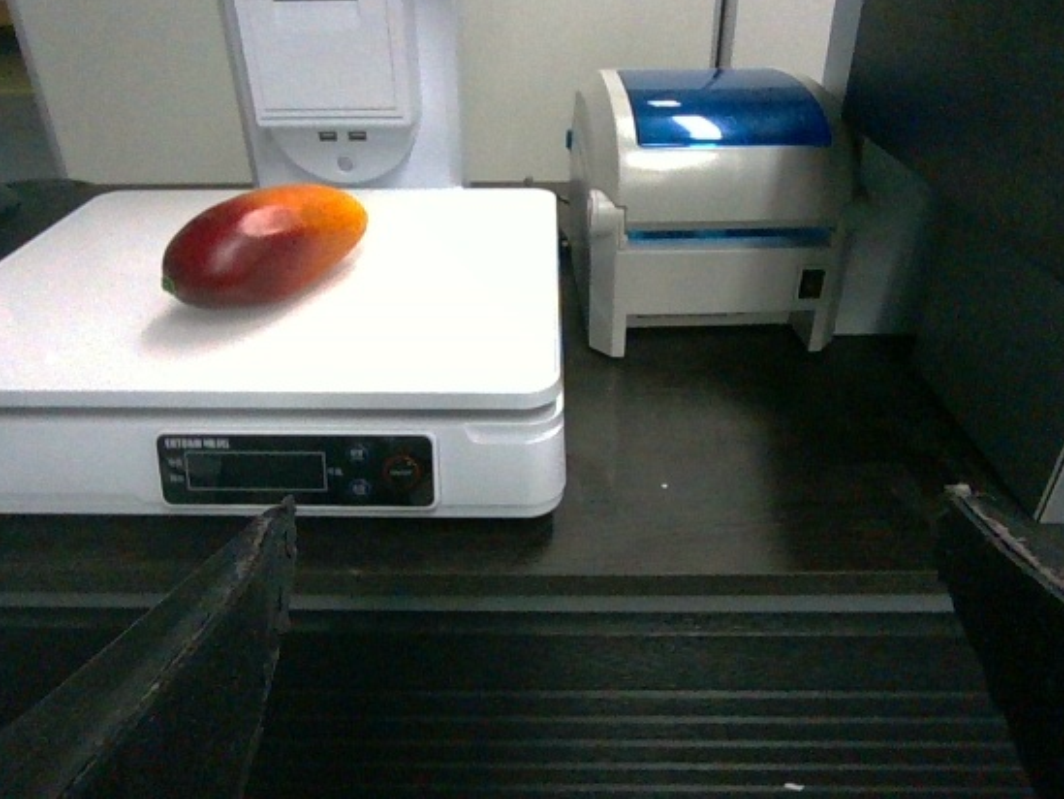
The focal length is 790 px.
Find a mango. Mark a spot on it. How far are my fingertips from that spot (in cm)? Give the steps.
Where the fingertips would meet: pixel (601, 528), depth ≈ 10.1 cm
Mango: pixel (258, 247), depth ≈ 40.1 cm
Forward = object depth - fingertip depth = 40.1 - 10.1 = 30.0 cm
Right of the fingertips ≈ -14.9 cm
Down from the fingertips ≈ -7.6 cm
Straight-line distance = sqrt(forward^2 + right^2 + down^2) = sqrt(30.0^2 + (-14.9)^2 + (-7.6)^2) = 34.3 cm
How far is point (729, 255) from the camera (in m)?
0.51
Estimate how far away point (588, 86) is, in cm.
57.6
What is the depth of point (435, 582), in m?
0.38
